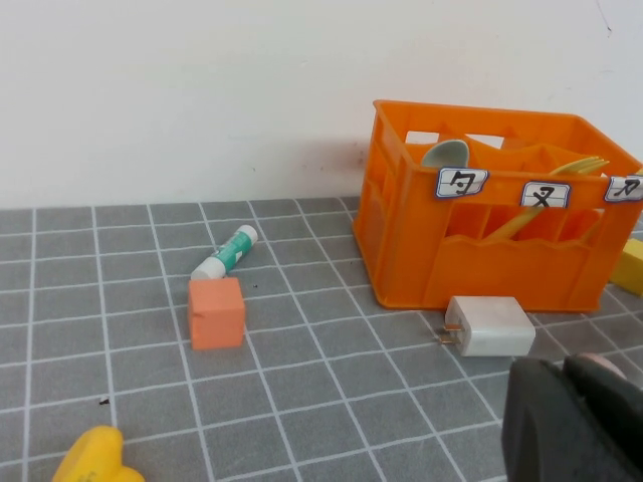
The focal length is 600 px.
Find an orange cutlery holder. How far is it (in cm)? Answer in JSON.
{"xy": [483, 266], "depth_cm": 49.5}
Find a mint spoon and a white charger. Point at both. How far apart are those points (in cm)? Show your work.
Mint spoon: pixel (446, 153), depth ~ 44.8 cm
White charger: pixel (489, 326), depth ~ 46.1 cm
Difference across the image ~ 13.5 cm
Depth difference = 46.1 - 44.8 = 1.3 cm
Distance = sqrt(difference across the image**2 + depth difference**2) = sqrt(13.5**2 + 1.3**2) = 13.6 cm
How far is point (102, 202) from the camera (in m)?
0.610
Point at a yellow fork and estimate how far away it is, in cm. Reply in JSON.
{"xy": [578, 166], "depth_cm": 46.2}
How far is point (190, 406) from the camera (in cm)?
40.2
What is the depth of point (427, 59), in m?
0.620
